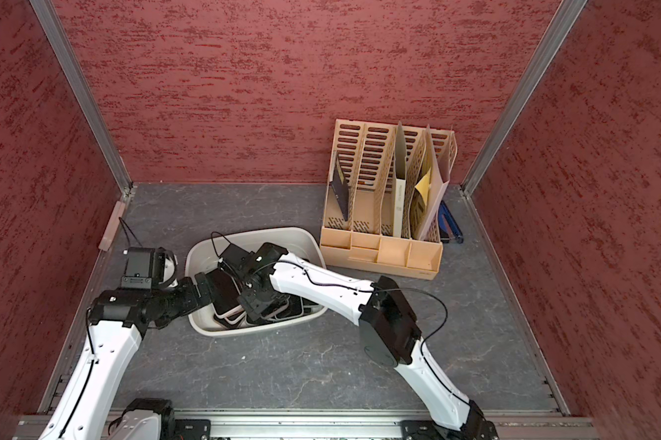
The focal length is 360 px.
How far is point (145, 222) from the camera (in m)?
1.133
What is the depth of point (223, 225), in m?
1.120
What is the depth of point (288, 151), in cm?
116.1
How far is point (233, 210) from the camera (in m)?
1.167
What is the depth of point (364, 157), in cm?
111.8
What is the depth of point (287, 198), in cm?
120.9
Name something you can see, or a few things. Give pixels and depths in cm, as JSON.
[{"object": "dark blue booklet", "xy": [338, 184], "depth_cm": 112.0}]
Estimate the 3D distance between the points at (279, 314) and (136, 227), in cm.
55.1
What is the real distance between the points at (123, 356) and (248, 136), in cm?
77.3
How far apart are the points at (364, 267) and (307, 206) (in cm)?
28.8
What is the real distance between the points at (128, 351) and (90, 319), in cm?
7.2
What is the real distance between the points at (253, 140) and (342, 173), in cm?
29.8
